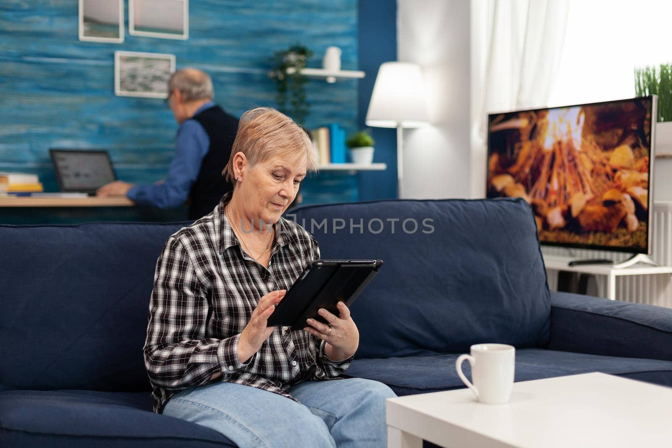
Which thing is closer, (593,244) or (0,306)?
(0,306)

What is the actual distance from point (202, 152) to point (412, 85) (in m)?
1.43

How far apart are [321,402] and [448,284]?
79 centimetres

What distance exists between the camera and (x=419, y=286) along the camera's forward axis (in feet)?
7.04

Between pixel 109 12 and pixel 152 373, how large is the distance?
3075 millimetres

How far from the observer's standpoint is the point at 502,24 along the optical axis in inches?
146

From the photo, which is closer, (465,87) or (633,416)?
(633,416)

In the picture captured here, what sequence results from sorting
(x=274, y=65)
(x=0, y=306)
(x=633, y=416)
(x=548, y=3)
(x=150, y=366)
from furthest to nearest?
(x=274, y=65), (x=548, y=3), (x=0, y=306), (x=150, y=366), (x=633, y=416)

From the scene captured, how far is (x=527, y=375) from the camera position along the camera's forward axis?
179 cm

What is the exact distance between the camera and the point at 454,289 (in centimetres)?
218

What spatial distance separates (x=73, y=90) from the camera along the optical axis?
3.88 m

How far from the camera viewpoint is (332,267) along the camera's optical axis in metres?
1.33

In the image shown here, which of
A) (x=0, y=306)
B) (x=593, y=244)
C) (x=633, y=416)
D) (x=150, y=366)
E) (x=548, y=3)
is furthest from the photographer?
(x=548, y=3)

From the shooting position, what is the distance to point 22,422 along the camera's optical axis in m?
1.28

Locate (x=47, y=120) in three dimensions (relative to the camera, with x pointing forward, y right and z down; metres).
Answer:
(3.84, -1.57, -0.56)

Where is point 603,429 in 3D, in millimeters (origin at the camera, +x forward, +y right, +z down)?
(1046, 397, 305)

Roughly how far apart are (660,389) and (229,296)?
0.86 metres

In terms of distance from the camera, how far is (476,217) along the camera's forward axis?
2303 mm

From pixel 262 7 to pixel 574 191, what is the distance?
2.30 m

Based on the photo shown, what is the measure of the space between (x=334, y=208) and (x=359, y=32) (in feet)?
9.03

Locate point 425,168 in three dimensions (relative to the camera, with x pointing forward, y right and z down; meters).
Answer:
(4.47, 0.57, -0.35)

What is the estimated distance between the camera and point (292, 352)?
157 cm

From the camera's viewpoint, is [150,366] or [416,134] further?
[416,134]
